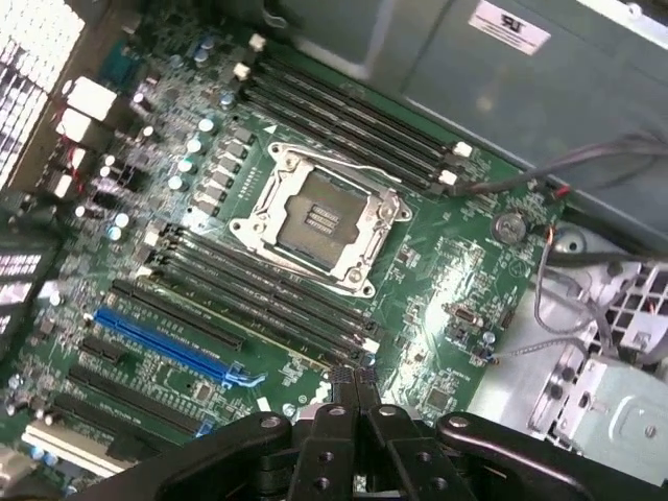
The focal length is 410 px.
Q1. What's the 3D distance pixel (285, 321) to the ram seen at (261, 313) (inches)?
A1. That's roughly 0.7 inches.

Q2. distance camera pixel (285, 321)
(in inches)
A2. 10.5 inches.

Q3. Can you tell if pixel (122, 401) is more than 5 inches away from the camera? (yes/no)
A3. yes

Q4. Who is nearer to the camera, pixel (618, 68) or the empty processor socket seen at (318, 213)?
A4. Pixel (618, 68) is nearer.

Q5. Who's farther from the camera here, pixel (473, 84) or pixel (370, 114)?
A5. That would be pixel (370, 114).

